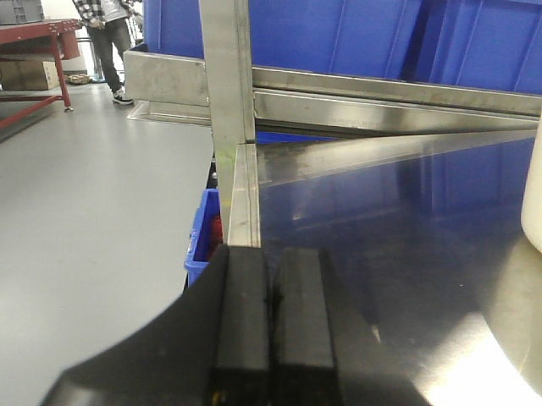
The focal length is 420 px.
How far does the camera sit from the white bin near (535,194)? The white bin near (535,194) sits about 371 millimetres away.
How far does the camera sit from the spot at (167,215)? The spot at (167,215) sits about 1946 millimetres away.
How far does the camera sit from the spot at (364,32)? The spot at (364,32) sits about 694 millimetres away.
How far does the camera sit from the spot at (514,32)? The spot at (514,32) sits about 643 millimetres away.
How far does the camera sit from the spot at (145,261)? The spot at (145,261) sits about 1622 millimetres away.
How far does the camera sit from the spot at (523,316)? The spot at (523,316) sits about 311 millimetres away.
